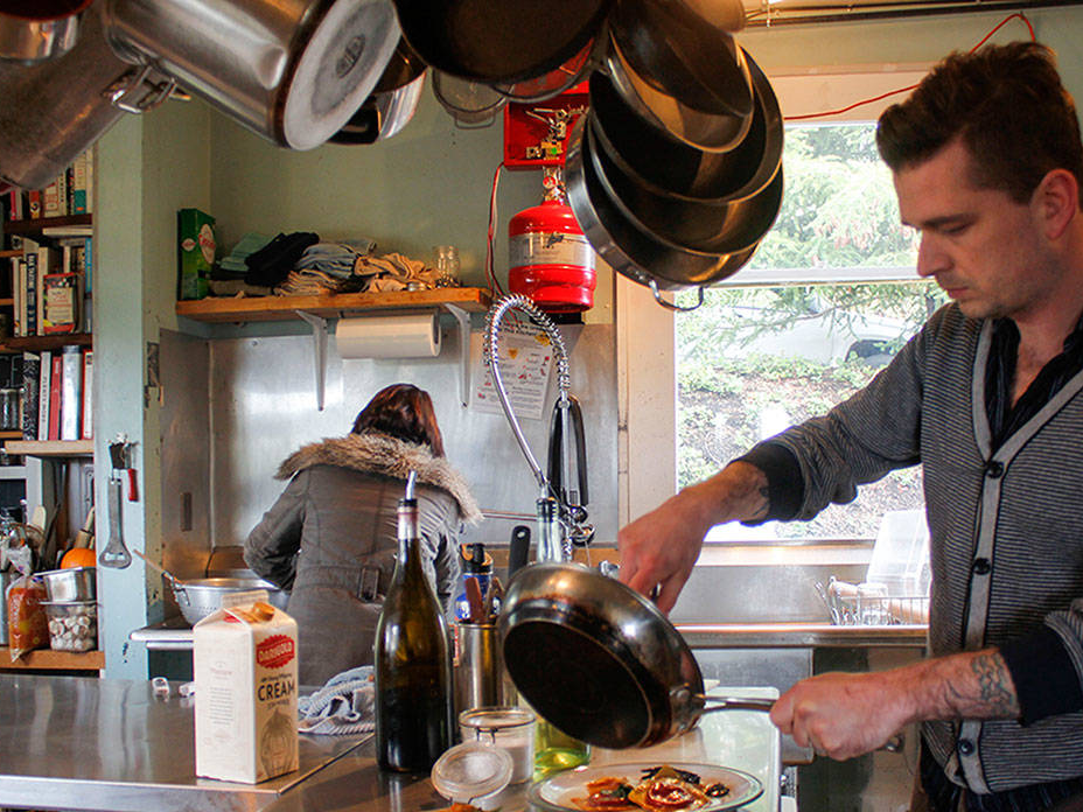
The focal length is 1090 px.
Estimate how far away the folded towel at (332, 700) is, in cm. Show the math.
Endpoints: (298, 700), (374, 700)
Physical span ≈ 13.0 cm
Apparent span = 374 - 298 = 76 px
Depth = focal length * physical span / apparent span = 1090 * 13.0 / 76 = 186.4 cm
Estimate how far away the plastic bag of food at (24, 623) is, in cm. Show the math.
Endpoints: (24, 575), (28, 652)
Physical span ≈ 26.6 cm
Apparent span = sqrt((28 - 24)^2 + (652 - 575)^2) = 77 px
Depth = focal length * physical span / apparent span = 1090 * 26.6 / 77 = 376.5 cm
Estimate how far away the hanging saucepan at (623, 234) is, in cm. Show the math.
Endpoints: (570, 135), (746, 264)
Physical span ≈ 30.2 cm
Apparent span = sqrt((746 - 570)^2 + (264 - 135)^2) = 218 px
Depth = focal length * physical span / apparent span = 1090 * 30.2 / 218 = 151.0 cm
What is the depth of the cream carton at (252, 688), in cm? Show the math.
Endpoints: (247, 593), (249, 784)
Physical span ≈ 25.8 cm
Apparent span = sqrt((249 - 247)^2 + (784 - 593)^2) = 191 px
Depth = focal length * physical span / apparent span = 1090 * 25.8 / 191 = 147.2 cm
